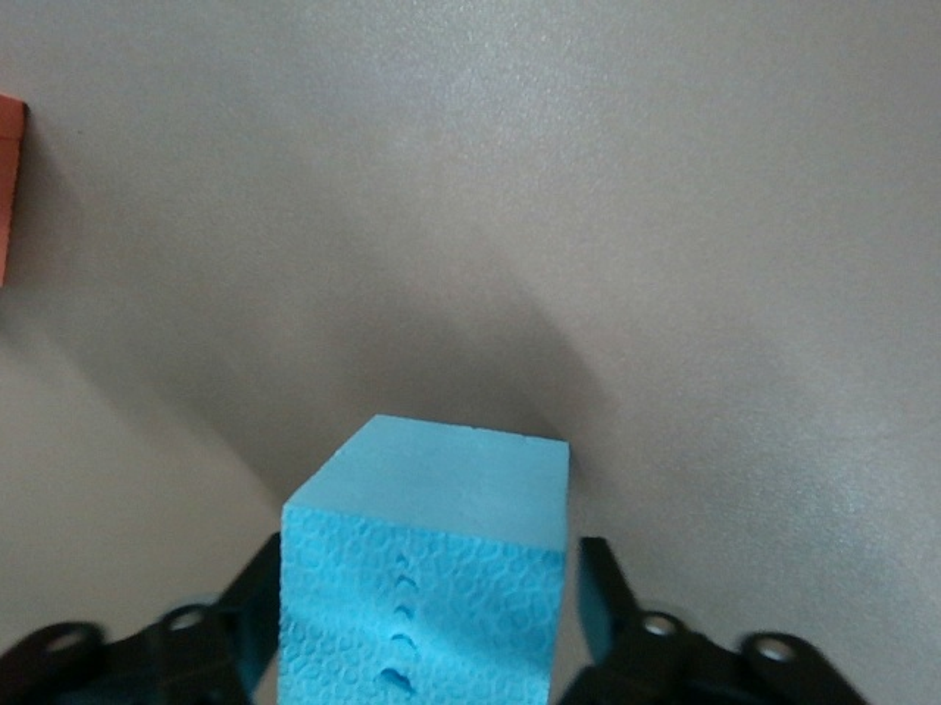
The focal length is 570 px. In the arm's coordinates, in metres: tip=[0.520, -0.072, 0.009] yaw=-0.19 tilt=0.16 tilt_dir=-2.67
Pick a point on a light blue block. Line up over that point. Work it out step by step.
Light blue block: at (424, 580)
Where the gripper would land: (439, 573)
Offset right in the image: about 0.006 m (measured parallel to the ground, though from here the point appears left of the landing spot)
Offset up in the image: about 0.026 m
Image right, in the arm's axes = (cos(yaw), sin(yaw)) = (cos(-0.19), sin(-0.19)) = (0.982, -0.189)
Image up, in the arm's axes = (-sin(yaw), cos(yaw)) = (0.189, 0.982)
Move = offset right * image right + offset up * image up = 0.006 * (0.982, -0.189) + 0.026 * (0.189, 0.982) = (0.011, 0.024) m
Target = tip + move = (0.520, -0.072) + (0.011, 0.024) = (0.531, -0.048) m
Length of the move = sqrt(0.011^2 + 0.024^2) = 0.026 m
Lined up to begin with (within 0.02 m)? 0.026 >= 0.02, so no
